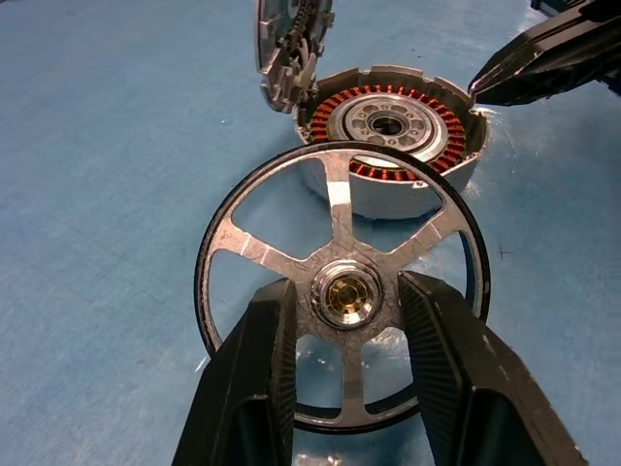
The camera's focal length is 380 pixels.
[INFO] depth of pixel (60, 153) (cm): 22
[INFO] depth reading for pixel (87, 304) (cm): 16
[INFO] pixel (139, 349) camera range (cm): 15
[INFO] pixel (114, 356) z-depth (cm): 15
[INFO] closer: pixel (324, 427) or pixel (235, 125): pixel (324, 427)
